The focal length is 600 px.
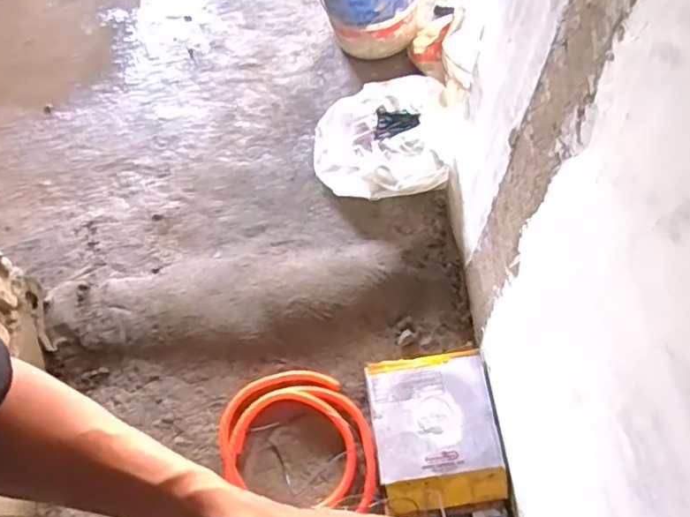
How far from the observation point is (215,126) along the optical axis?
5.456 ft

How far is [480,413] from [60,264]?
1072mm

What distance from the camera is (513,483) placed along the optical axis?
1.233m

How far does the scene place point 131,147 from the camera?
161.9 centimetres

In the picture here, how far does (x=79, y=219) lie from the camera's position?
61.41 inches

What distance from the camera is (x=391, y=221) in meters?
1.491

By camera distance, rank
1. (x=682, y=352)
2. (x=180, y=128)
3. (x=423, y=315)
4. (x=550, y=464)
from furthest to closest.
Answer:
(x=180, y=128), (x=423, y=315), (x=550, y=464), (x=682, y=352)

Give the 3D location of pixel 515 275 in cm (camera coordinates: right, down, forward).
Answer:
(28.4, 2.9, 100.3)

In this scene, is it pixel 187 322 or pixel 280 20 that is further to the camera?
pixel 280 20

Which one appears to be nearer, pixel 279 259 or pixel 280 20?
pixel 279 259

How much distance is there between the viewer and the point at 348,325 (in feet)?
4.581

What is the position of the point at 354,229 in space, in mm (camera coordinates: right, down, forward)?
(24, -71, 1496)

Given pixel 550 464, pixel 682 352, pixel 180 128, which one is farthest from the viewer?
pixel 180 128

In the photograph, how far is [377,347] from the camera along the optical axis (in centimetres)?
137.8

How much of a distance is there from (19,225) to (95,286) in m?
0.345

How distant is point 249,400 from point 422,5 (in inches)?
47.85

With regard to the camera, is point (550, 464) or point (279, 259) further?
point (279, 259)

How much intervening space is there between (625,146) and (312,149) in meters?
1.058

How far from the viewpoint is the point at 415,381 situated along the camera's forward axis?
1.258m

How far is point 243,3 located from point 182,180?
0.577 metres

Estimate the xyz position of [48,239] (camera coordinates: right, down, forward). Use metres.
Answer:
(-0.764, -0.049, 1.548)

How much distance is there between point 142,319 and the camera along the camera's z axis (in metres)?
1.396

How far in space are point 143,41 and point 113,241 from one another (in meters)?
0.635
